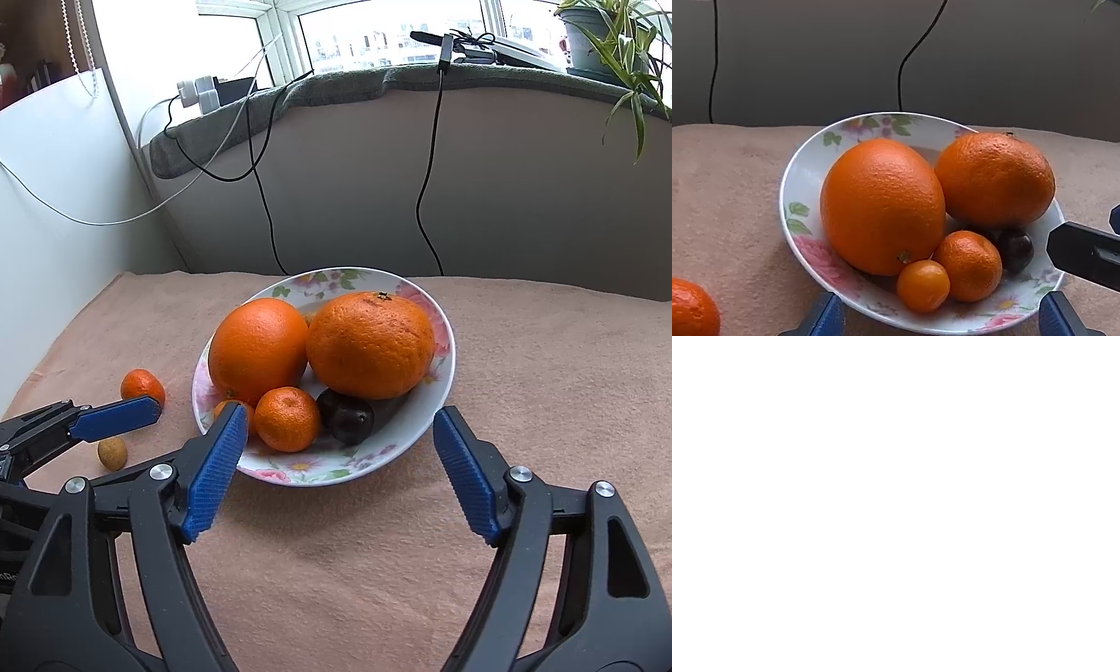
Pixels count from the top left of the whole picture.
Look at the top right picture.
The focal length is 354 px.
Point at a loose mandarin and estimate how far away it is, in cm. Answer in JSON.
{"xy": [679, 317], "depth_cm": 11.1}
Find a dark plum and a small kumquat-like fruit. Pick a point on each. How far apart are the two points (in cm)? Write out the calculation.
Dark plum: at (1015, 250), depth ≈ 19.2 cm
Small kumquat-like fruit: at (923, 286), depth ≈ 14.9 cm
Offset across the image ≈ 5.0 cm
Depth offset = 19.2 - 14.9 = 4.3 cm
Straight-line distance = √(offset across the image² + depth offset²) = √(5.0² + 4.3²) = 6.6 cm
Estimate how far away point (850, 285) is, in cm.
15.9
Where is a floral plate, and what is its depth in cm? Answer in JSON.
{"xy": [802, 191], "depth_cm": 19.1}
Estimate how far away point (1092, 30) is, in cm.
45.4
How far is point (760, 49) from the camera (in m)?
0.33
